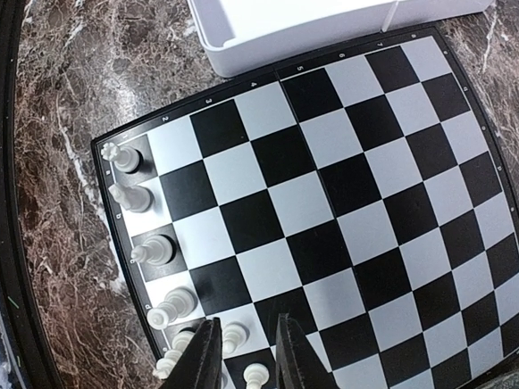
Prompt: How much lateral travel brings the tool tip in line with the board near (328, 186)? Tell me briefly.
Response: Approximately 4.8 centimetres to the right.

Prompt: How far ahead of your fingertips is the board, counting only the way the gripper faces? Tell me briefly.
Response: 9.9 centimetres ahead.

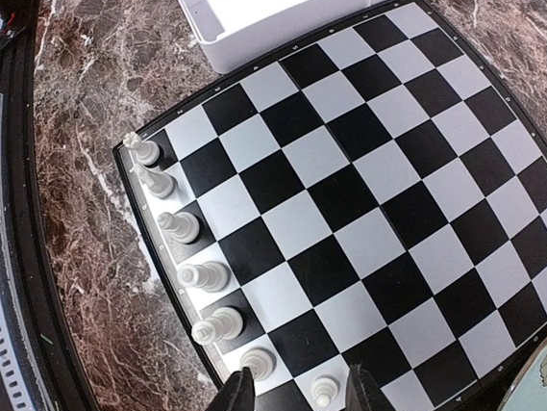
Prompt: How much lateral travel brings the tool tip in line with the pawn? Tell me briefly.
Response: Approximately 1.6 centimetres to the right.

Prompt: How far ahead of your fingertips is the pawn, counting only the way the gripper faces? Tell me briefly.
Response: 5.2 centimetres ahead.

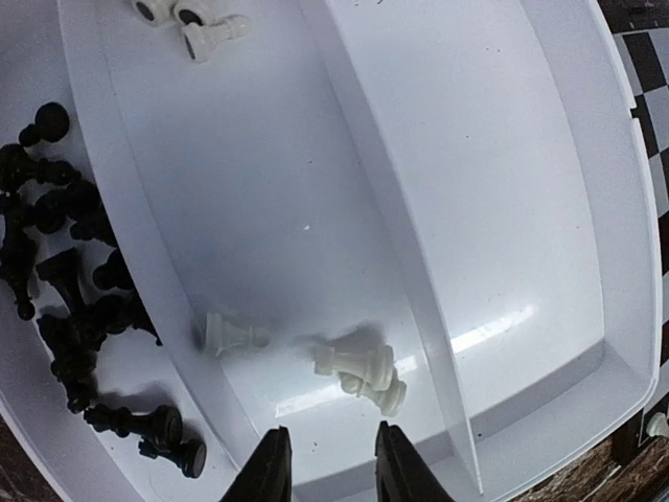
Prompt: How much lateral travel brings the tool tip in line with the tray near (523, 209)? Tell me briefly.
Response: Approximately 8.0 centimetres to the right.

Prompt: How far ahead of your fingertips is the tray near (523, 209), counting only the way the gripper faces? Tell me briefly.
Response: 6.7 centimetres ahead.

